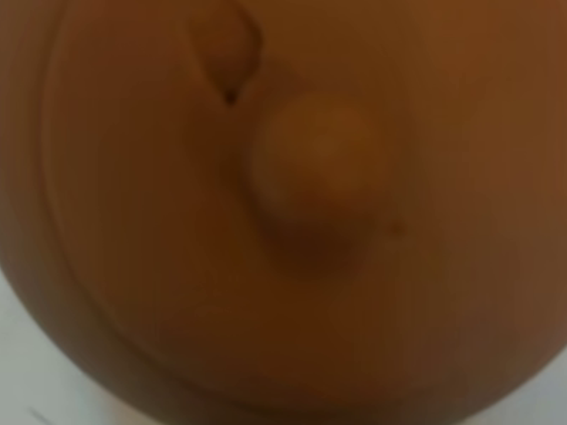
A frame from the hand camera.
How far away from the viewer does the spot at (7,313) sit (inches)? 10.6 in or so.
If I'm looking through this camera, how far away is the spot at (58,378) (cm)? It's about 27.3 cm away.
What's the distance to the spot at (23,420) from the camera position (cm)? Maybe 28.3 cm.
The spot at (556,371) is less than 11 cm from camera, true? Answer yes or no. No.
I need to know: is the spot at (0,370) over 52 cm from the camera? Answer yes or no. No.
